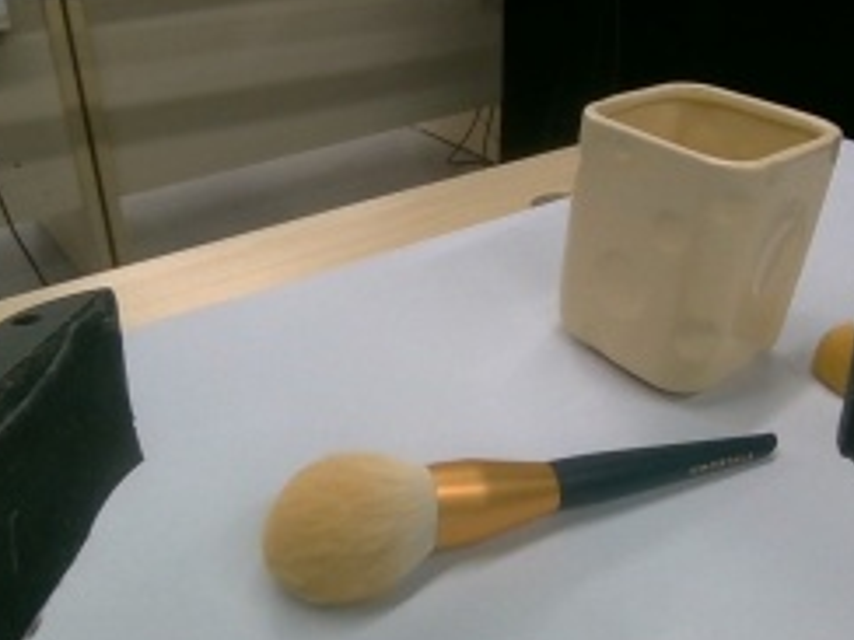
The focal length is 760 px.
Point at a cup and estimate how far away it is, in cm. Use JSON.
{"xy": [705, 162], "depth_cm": 26.7}
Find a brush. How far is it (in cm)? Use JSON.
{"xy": [369, 508], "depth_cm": 22.5}
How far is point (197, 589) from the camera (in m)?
0.24
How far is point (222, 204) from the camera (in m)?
1.94
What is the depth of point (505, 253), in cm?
42.9
